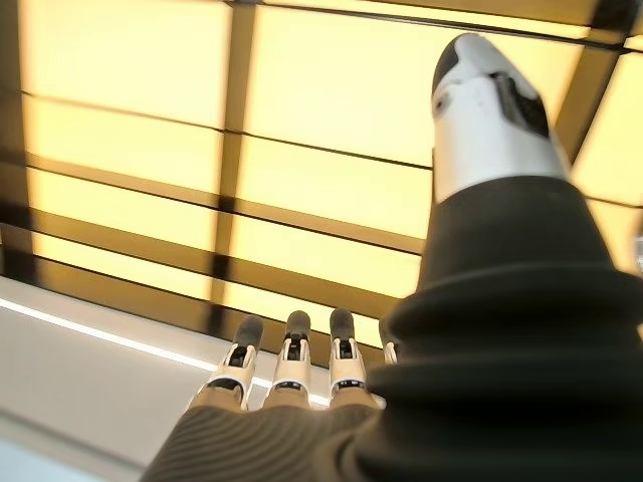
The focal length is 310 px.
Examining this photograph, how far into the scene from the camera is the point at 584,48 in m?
0.45

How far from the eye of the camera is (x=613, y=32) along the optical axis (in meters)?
0.42

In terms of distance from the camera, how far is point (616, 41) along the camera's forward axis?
422 mm

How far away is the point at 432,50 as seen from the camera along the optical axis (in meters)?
0.50

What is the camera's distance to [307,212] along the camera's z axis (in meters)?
0.64

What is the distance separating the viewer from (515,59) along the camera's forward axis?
47.4 cm
